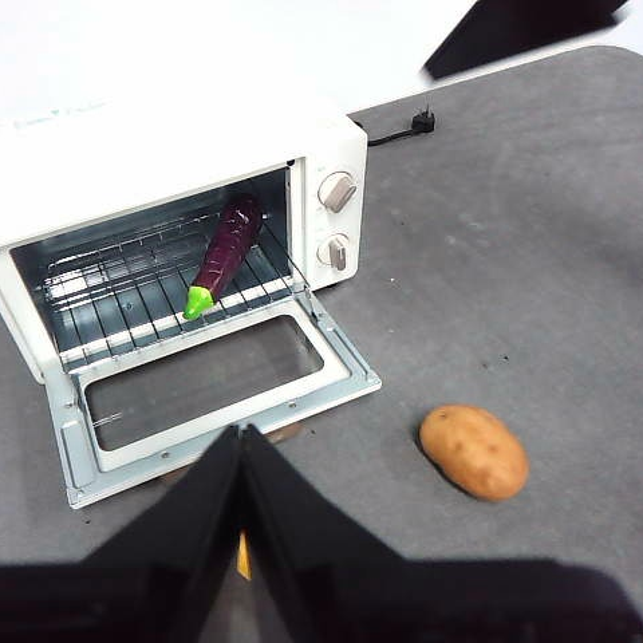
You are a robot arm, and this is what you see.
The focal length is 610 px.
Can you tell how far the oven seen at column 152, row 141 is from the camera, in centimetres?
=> 57.1 centimetres.
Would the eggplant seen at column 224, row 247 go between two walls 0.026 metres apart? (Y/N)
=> N.
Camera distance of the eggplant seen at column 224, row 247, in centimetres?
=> 61.1 centimetres.
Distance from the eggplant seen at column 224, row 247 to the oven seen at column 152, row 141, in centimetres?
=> 12.2 centimetres.
